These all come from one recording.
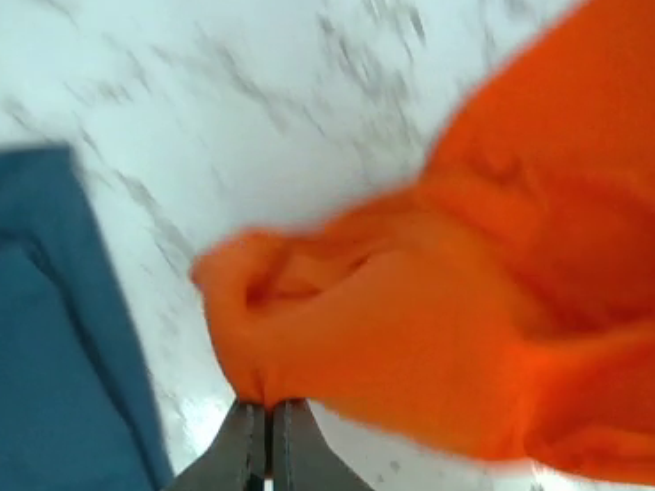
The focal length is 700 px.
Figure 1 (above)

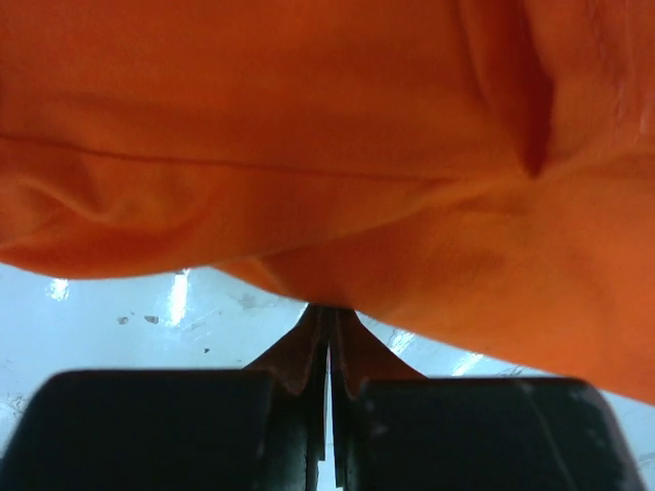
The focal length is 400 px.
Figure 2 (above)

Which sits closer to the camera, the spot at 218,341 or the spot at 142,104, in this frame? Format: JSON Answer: {"answer": "spot at 142,104"}
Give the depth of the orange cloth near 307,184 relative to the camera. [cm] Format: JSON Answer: {"answer_cm": 10.8}
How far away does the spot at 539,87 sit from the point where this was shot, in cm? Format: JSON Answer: {"answer_cm": 9.4}
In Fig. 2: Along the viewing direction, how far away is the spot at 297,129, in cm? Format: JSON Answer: {"answer_cm": 10.3}
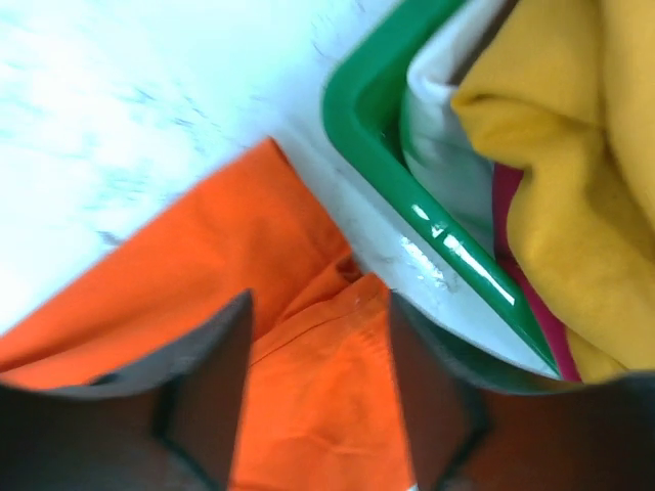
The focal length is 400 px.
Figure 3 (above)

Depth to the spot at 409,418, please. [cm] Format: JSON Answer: {"answer_cm": 11.6}
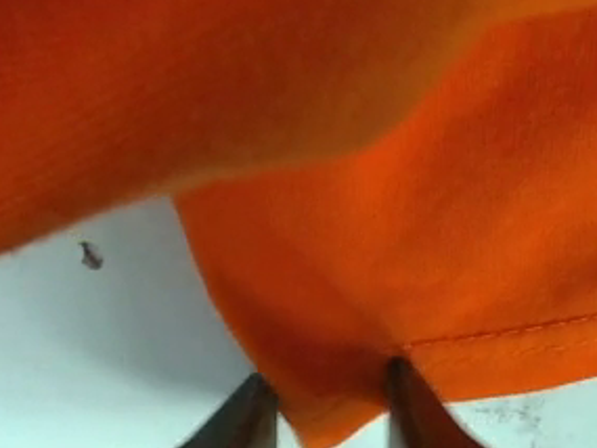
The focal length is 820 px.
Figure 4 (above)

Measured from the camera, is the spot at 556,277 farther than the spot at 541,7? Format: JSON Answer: {"answer": true}
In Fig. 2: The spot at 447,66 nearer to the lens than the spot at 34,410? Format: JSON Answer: {"answer": false}
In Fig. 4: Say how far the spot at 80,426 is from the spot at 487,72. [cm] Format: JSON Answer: {"answer_cm": 9.9}
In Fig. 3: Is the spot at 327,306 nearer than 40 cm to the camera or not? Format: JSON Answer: {"answer": true}
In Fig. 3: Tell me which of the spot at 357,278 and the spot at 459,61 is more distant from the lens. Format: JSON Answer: {"answer": "spot at 357,278"}
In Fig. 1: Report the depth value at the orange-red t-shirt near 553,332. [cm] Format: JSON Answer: {"answer_cm": 38.3}
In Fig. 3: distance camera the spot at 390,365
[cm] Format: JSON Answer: {"answer_cm": 18.9}
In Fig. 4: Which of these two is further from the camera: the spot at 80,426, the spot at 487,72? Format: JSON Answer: {"answer": "spot at 80,426"}
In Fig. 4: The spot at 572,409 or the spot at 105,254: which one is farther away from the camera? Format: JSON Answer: {"answer": "spot at 572,409"}
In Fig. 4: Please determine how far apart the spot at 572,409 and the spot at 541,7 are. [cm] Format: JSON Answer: {"answer_cm": 9.0}
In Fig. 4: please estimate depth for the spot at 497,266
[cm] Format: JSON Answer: {"answer_cm": 12.7}
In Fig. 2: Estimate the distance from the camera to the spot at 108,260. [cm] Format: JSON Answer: {"answer_cm": 11.5}
